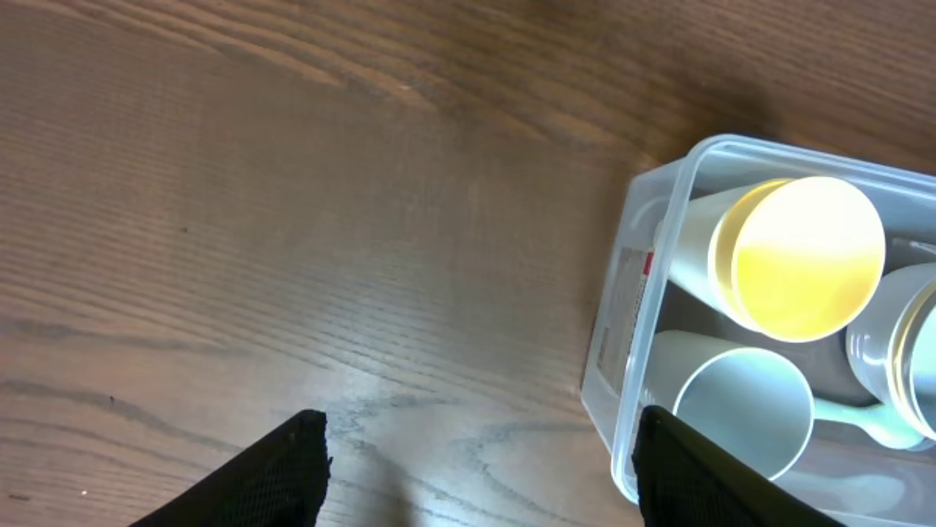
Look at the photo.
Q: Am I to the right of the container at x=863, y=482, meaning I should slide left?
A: no
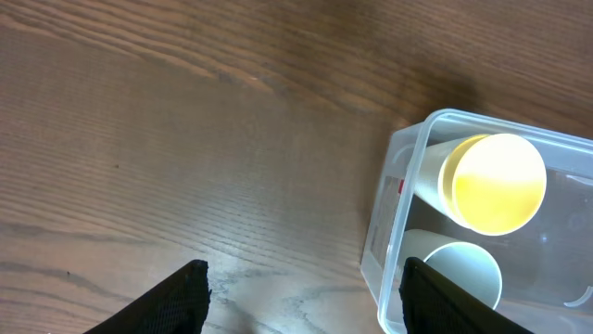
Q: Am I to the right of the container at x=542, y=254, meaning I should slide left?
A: no
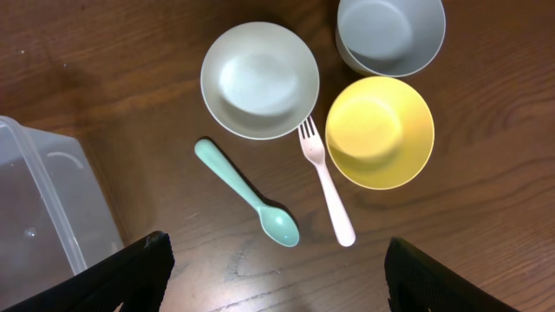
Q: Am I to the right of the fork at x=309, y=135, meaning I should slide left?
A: no
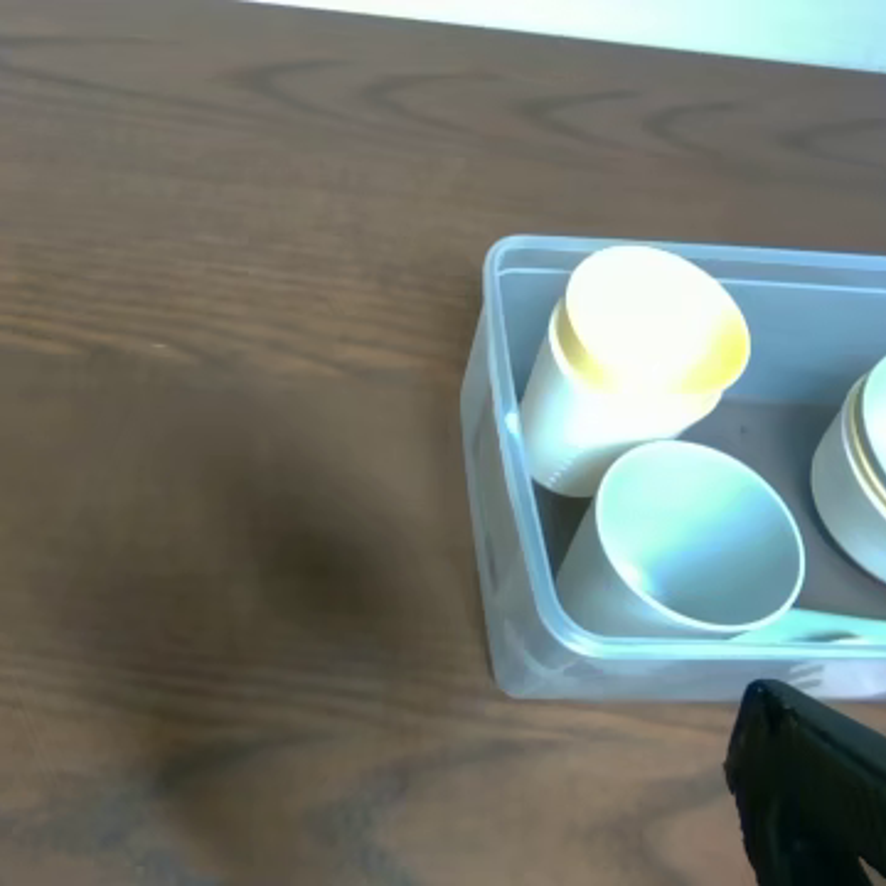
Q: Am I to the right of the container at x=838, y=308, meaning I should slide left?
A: no
